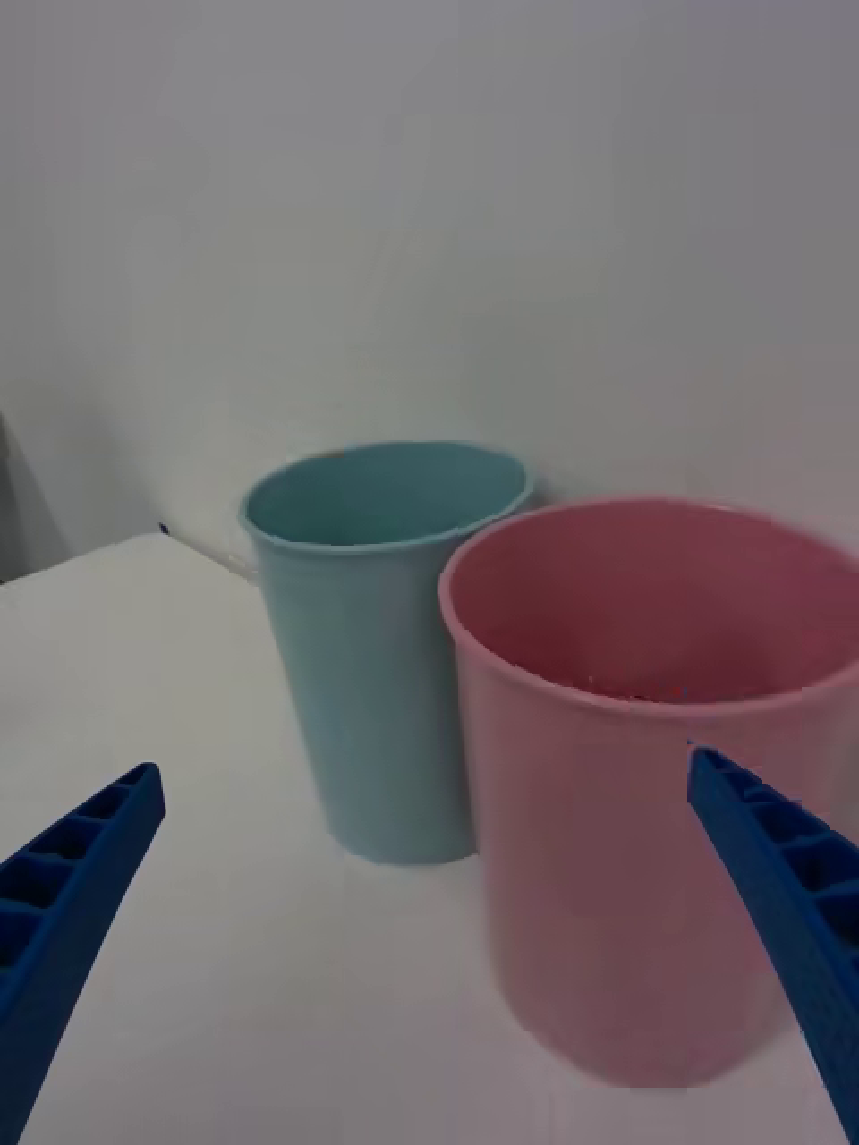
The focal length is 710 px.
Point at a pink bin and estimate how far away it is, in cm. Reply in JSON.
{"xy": [586, 673], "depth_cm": 37.7}
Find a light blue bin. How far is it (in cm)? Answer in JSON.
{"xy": [349, 569], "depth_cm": 32.7}
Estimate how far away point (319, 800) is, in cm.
48.4
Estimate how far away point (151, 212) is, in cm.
65.0
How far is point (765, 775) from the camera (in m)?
0.220
